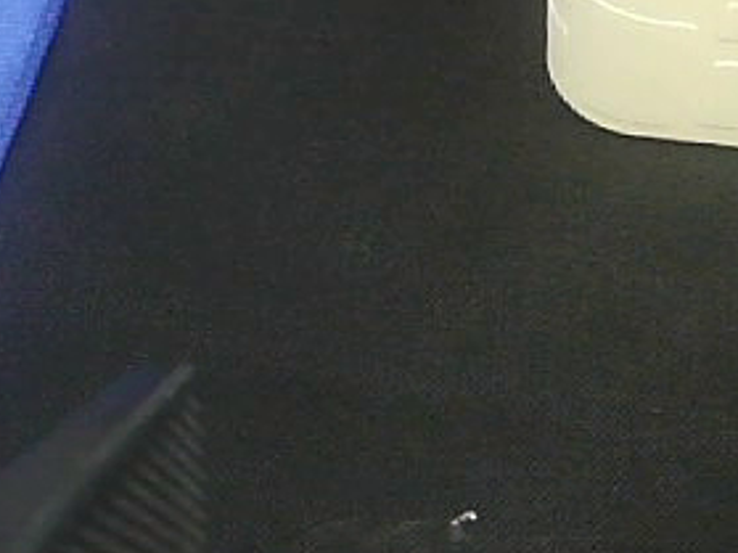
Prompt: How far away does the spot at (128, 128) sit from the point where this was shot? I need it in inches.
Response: Estimated at 17.3 inches.

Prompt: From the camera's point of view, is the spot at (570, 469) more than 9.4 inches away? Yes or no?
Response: Yes.

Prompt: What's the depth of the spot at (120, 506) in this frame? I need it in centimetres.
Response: Somewhere near 10.6 centimetres.

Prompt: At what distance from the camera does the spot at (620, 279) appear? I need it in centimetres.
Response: 41.0 centimetres.

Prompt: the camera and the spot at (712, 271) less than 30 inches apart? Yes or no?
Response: Yes.

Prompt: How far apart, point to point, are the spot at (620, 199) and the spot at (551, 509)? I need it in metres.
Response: 0.107 metres or so.

